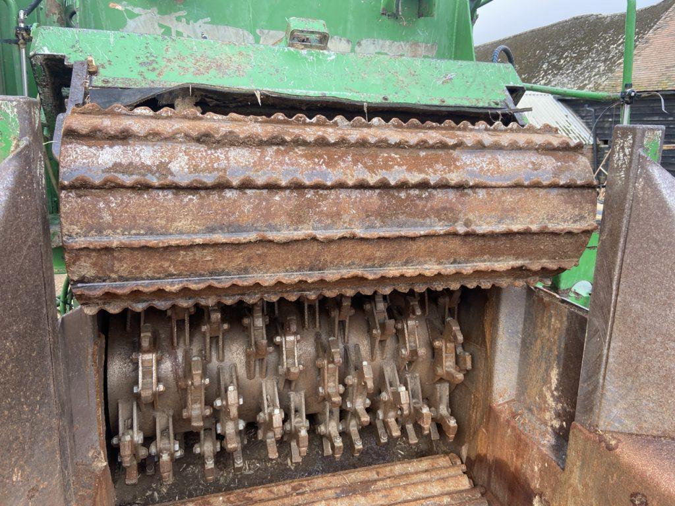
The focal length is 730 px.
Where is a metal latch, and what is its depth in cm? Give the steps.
Location: (306, 33)
Edge pixels: (286, 30), (329, 37)
Size in pixels = √((329 - 286)² + (37 - 30)²) = 44 px
Actual size ≈ 15.2 cm
Depth = focal length × actual size / size in pixels = 730 × 15.2 / 44 = 252.2 cm
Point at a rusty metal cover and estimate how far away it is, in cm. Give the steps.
Location: (311, 205)
Edge pixels: (64, 205), (594, 205)
Size in pixels = 594 - 64 = 530 px
Actual size ≈ 137.8 cm
Depth = focal length × actual size / size in pixels = 730 × 137.8 / 530 = 189.8 cm
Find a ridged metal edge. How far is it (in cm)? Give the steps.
Location: (310, 232)
Edge pixels: (62, 241), (593, 228)
Size in pixels = √((593 - 62)² + (241 - 228)²) = 531 px
Actual size ≈ 133.0 cm
Depth = focal length × actual size / size in pixels = 730 × 133.0 / 531 = 182.8 cm
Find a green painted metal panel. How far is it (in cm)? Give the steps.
Location: (278, 70)
Edge pixels: (35, 47), (521, 84)
Size in pixels = √((521 - 35)² + (84 - 47)²) = 487 px
Actual size ≈ 156.3 cm
Depth = focal length × actual size / size in pixels = 730 × 156.3 / 487 = 234.3 cm
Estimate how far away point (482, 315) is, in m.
2.52
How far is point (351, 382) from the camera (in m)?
2.45
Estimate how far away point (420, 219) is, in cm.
194.5
